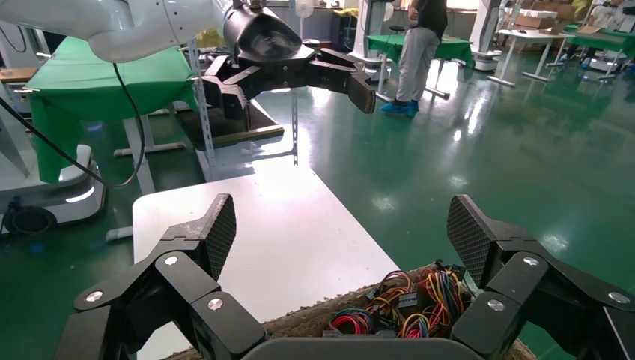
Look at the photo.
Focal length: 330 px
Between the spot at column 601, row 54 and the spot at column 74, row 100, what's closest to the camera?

The spot at column 74, row 100.

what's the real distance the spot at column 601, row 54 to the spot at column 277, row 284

Approximately 21.0 ft.

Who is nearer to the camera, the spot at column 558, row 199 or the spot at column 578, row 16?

The spot at column 558, row 199.

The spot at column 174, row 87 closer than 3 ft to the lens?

No.

